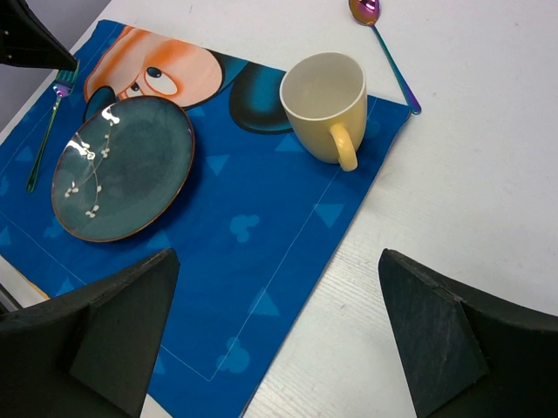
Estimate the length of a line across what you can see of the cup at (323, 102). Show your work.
Actual size ≈ 10.7 cm
Edges: (323, 53), (323, 160)
Apparent size = 160 − 53 = 107 px
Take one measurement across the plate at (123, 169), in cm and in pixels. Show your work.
Actual size ≈ 21.2 cm
Edges: (64, 227), (181, 110)
Apparent size = √((181 − 64)² + (227 − 110)²) = 165 px
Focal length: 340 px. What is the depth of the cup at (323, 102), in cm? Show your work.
Depth = focal length × actual size / apparent size = 340 × 10.7 / 107 = 34.0 cm
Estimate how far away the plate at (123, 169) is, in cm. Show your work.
Depth = focal length × actual size / apparent size = 340 × 21.2 / 165 = 43.7 cm
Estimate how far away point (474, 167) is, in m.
0.35
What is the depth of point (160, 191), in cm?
43.0
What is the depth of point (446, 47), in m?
0.41
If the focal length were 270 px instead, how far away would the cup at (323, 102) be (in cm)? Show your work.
Depth = focal length × actual size / apparent size = 270 × 10.7 / 107 = 27.0 cm
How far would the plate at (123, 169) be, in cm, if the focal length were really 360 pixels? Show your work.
Depth = focal length × actual size / apparent size = 360 × 21.2 / 165 = 46.3 cm
